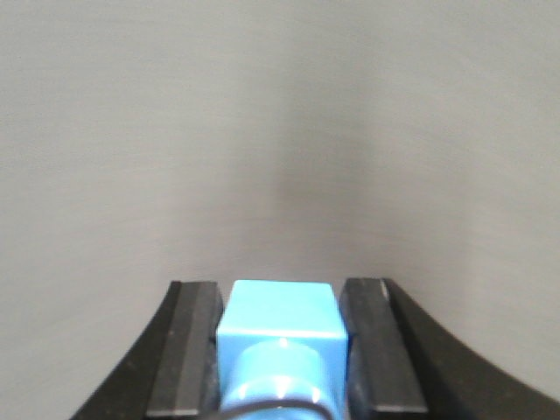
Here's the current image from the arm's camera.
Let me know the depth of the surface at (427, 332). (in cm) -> 8.6 centimeters
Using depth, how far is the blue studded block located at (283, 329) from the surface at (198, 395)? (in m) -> 0.023 meters
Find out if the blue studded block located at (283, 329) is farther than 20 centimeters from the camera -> no
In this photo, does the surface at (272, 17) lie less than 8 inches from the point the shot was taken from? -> no
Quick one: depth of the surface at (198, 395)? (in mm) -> 72 millimeters
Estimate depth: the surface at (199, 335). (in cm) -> 8.7 centimeters
